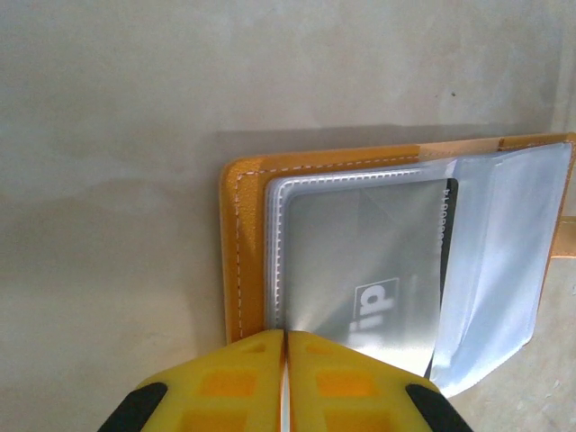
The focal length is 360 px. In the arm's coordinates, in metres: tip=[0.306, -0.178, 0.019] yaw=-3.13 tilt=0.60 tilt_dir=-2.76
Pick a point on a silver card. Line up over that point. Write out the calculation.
Silver card: at (359, 260)
Going straight down, the gripper lands at: (272, 335)
Error right in the picture ≈ 0.020 m
Error up in the picture ≈ 0.022 m
Picture right, in the arm's axes = (cos(yaw), sin(yaw)) = (cos(-3.13), sin(-3.13)) = (-1.000, -0.012)
Picture up, in the arm's axes = (-sin(yaw), cos(yaw)) = (0.012, -1.000)
Move = error right × picture right + error up × picture up = 0.020 × (-1.000, -0.012) + 0.022 × (0.012, -1.000) = (-0.020, -0.022) m
Goal = tip + move = (0.306, -0.178) + (-0.020, -0.022) = (0.286, -0.200) m
Distance to move = √((-0.020)² + (-0.022)²) = 0.030 m
Lined up already (within 0.02 m)? 0.030 ≥ 0.02, so no
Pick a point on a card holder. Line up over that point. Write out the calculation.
Card holder: at (235, 269)
Going straight down, the gripper lands at: (272, 335)
Error right in the picture ≈ -0.013 m
Error up in the picture ≈ 0.024 m
Picture right, in the arm's axes = (cos(yaw), sin(yaw)) = (cos(-3.13), sin(-3.13)) = (-1.000, -0.012)
Picture up, in the arm's axes = (-sin(yaw), cos(yaw)) = (0.012, -1.000)
Move = error right × picture right + error up × picture up = -0.013 × (-1.000, -0.012) + 0.024 × (0.012, -1.000) = (0.013, -0.024) m
Goal = tip + move = (0.306, -0.178) + (0.013, -0.024) = (0.319, -0.202) m
Distance to move = √(0.013² + (-0.024)²) = 0.027 m
Lined up already (within 0.02 m)? 0.027 ≥ 0.02, so no
